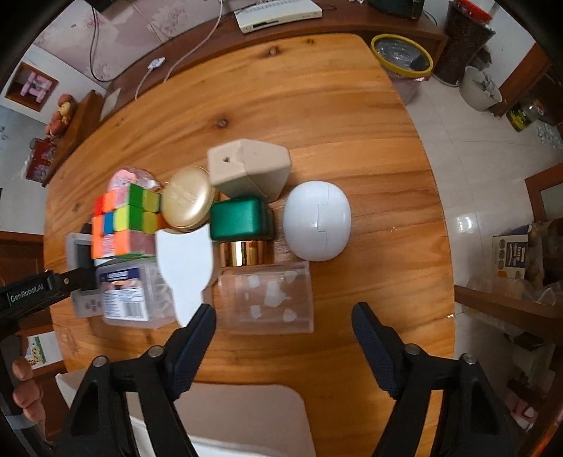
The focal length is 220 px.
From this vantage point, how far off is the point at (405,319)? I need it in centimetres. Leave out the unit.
14
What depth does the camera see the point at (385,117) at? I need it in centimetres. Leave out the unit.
15
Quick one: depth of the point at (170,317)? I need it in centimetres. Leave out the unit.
16
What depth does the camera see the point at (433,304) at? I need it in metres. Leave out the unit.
0.14
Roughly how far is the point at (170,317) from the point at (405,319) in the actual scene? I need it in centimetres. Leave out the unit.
19
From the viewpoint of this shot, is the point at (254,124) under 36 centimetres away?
Yes
